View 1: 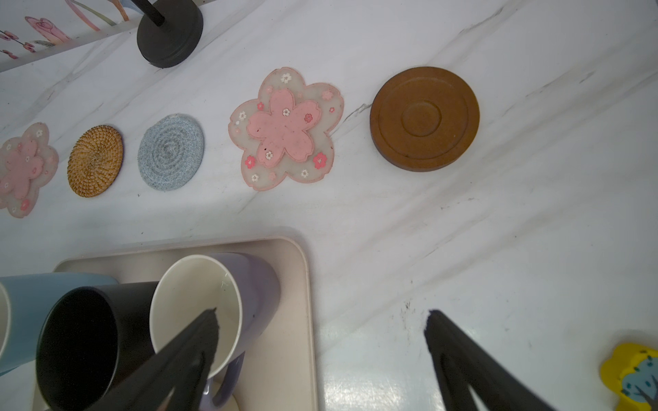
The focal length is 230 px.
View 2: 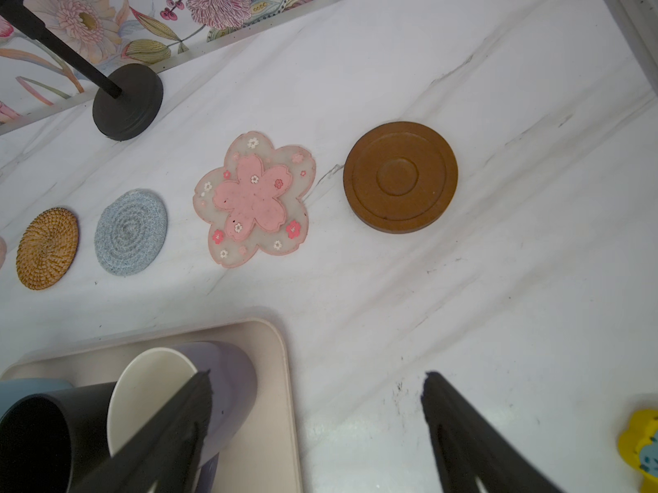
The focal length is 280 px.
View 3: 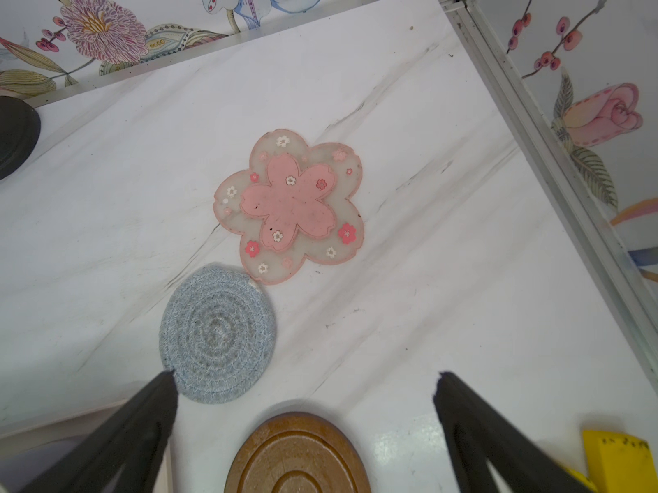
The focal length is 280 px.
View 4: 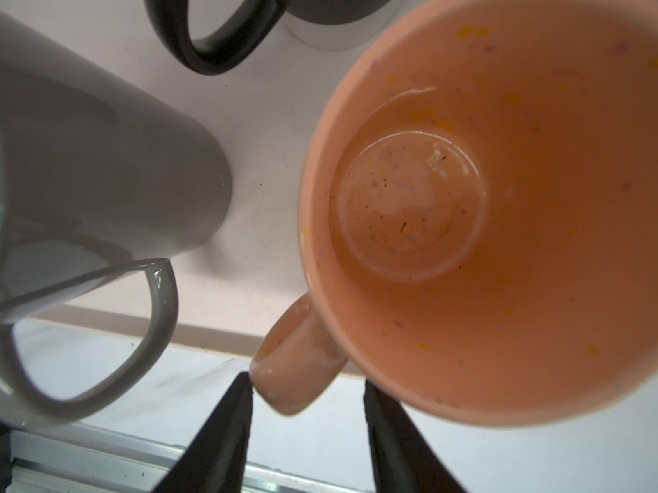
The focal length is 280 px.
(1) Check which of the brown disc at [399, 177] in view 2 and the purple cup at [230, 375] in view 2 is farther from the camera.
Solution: brown disc
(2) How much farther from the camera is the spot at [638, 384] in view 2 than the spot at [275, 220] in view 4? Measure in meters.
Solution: 0.061
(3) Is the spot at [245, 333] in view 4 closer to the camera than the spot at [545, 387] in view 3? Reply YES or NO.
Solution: YES
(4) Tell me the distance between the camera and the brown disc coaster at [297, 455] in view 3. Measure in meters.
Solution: 0.212
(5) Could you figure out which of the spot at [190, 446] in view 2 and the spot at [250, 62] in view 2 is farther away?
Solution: spot at [250, 62] in view 2
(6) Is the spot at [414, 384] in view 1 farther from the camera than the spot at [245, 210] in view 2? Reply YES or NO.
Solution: NO
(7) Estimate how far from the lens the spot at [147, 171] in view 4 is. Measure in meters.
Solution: 0.087
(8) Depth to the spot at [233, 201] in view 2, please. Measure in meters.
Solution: 0.318
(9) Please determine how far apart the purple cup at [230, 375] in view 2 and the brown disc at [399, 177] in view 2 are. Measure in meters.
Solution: 0.229
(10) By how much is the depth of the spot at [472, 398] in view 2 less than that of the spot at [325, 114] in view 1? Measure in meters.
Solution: 0.045
